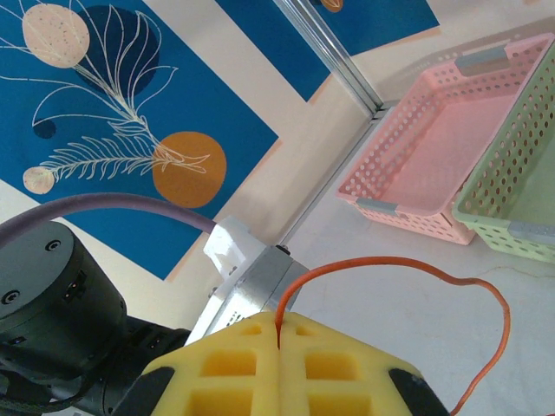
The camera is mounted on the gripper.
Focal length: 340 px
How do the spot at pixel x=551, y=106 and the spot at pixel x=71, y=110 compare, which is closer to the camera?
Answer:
spot at pixel x=551, y=106
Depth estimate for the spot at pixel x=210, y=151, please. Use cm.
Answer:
73.3
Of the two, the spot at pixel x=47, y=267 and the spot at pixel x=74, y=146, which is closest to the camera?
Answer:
spot at pixel x=47, y=267
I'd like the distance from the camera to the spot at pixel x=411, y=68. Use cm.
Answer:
69.5
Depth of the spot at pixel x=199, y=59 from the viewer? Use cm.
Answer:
69.3
